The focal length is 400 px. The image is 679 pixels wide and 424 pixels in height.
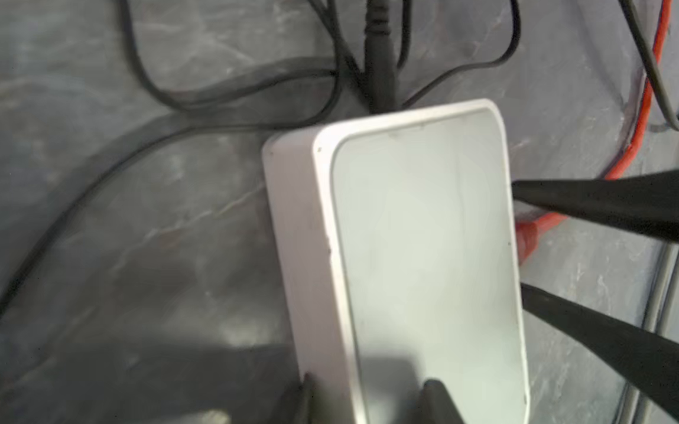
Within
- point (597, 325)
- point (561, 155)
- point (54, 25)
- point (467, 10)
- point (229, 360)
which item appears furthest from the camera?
point (561, 155)

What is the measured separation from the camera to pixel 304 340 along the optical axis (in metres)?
0.10

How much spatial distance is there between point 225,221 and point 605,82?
23.3 centimetres

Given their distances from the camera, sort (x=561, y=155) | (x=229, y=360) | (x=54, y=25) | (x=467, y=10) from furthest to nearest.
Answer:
(x=561, y=155)
(x=467, y=10)
(x=229, y=360)
(x=54, y=25)

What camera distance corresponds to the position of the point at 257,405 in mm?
98

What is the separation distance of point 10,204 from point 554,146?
196 millimetres

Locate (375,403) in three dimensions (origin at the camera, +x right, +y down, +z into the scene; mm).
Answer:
(8, 38, 89)

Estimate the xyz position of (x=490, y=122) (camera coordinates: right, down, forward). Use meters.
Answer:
(0.043, -0.024, 0.110)

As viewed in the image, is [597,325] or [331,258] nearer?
[331,258]

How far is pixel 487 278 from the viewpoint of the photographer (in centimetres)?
11.3

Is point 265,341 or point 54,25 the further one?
point 265,341

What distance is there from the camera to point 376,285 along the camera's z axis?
8.7cm

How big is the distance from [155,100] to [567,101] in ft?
0.62

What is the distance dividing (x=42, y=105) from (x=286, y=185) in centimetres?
4.4

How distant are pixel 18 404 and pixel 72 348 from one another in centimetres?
1.0

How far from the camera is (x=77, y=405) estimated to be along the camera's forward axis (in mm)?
76

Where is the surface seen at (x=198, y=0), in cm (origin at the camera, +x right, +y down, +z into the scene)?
(-2.9, -4.1, 8.2)

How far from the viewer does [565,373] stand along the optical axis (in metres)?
0.20

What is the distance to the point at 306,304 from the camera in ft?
0.30

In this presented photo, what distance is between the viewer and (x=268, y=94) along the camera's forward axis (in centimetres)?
9.3

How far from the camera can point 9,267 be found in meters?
0.07

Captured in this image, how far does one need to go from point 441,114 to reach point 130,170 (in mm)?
70

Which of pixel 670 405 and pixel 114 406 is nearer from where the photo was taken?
pixel 114 406
